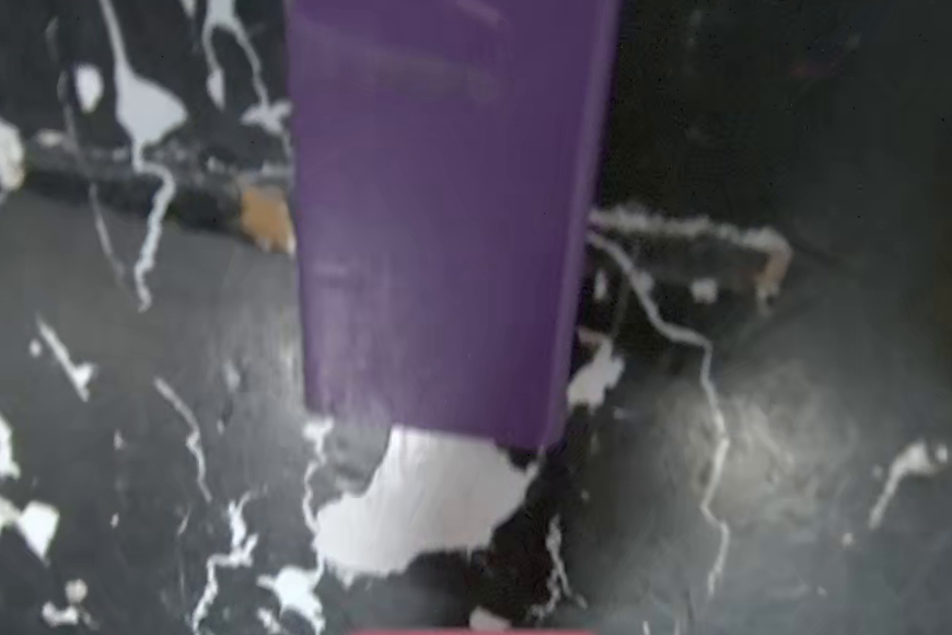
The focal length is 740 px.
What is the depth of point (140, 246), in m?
0.095
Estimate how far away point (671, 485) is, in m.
0.099
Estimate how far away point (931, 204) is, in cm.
7.9
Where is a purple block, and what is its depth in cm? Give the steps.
Pixel: (452, 67)
Endpoints: (287, 49), (608, 93)
Size in the image = √((608 - 287)² + (93 - 49)²) = 324 px
Physical size ≈ 3.0 cm
Distance from the camera = focal length · physical size / size in the image = 740 · 3.0 / 324 = 6.9 cm
